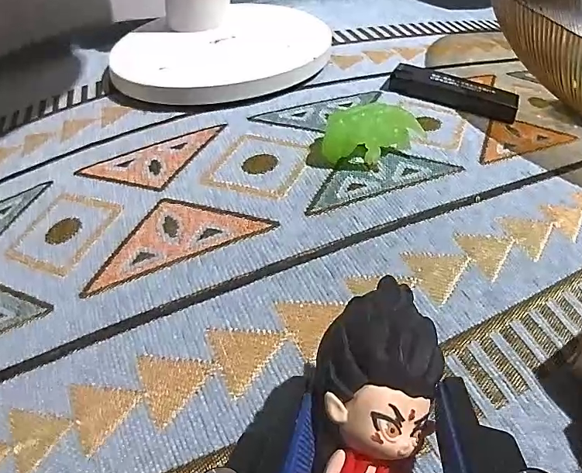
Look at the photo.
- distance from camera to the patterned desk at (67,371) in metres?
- 0.150 m
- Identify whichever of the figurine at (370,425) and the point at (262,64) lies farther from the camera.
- the point at (262,64)
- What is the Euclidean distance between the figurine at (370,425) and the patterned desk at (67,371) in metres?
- 0.109 m
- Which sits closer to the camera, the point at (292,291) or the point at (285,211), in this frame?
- the point at (292,291)
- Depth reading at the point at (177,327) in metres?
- 0.163 m
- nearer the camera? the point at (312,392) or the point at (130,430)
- the point at (312,392)
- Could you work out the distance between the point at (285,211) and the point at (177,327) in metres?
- 0.071 m
